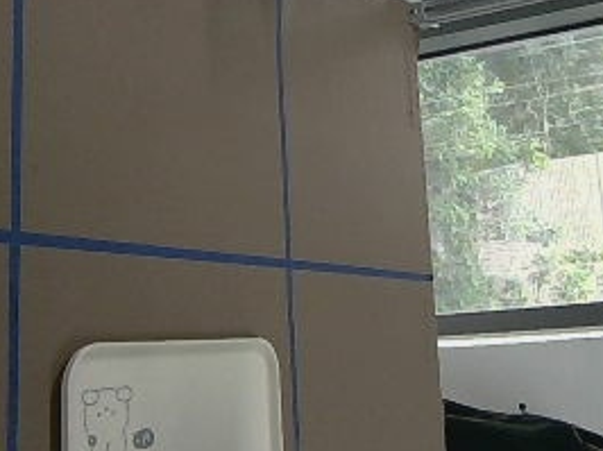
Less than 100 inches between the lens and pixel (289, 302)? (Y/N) Y
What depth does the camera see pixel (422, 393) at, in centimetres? It's about 140.5 centimetres away.
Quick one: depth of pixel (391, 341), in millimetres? Looks like 1333 millimetres.
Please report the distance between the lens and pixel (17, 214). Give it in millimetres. About 800 millimetres.
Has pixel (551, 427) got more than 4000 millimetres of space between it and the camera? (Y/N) N
